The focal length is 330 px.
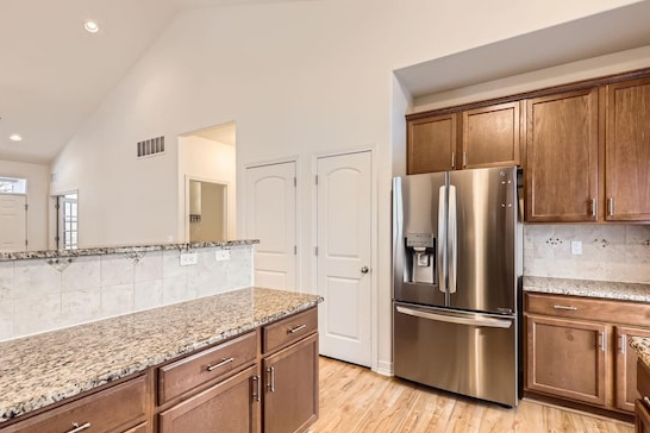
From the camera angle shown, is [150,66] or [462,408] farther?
[150,66]

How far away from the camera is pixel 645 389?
1.09m

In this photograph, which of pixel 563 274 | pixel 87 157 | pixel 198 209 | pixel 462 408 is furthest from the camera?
pixel 87 157

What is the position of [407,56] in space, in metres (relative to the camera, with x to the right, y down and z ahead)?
(0.72, -1.38, 2.90)

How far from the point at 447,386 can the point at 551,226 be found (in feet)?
5.26

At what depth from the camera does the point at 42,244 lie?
7.26 metres

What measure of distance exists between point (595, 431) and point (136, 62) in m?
7.02

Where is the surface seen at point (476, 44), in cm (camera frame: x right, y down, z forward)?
(117, -132, 259)

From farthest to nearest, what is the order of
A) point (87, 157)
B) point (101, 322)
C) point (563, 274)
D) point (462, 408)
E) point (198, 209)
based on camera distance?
point (87, 157) > point (198, 209) > point (563, 274) > point (462, 408) > point (101, 322)

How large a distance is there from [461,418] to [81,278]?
95.0 inches

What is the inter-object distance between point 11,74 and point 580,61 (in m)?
7.05

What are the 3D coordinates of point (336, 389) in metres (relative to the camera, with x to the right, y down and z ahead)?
(0.09, 1.40, 2.64)

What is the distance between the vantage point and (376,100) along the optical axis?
120 inches

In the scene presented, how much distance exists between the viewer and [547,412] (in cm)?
228

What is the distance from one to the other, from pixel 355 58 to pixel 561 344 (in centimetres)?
289

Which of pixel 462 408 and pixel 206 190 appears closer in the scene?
pixel 462 408

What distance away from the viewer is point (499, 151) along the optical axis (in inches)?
107

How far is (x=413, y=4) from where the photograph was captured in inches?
114

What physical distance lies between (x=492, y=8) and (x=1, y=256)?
3.27 metres

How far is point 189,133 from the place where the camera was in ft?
15.5

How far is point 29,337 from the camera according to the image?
1281mm

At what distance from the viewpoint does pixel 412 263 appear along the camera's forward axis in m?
2.70

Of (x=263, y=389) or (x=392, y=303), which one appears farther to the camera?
(x=392, y=303)
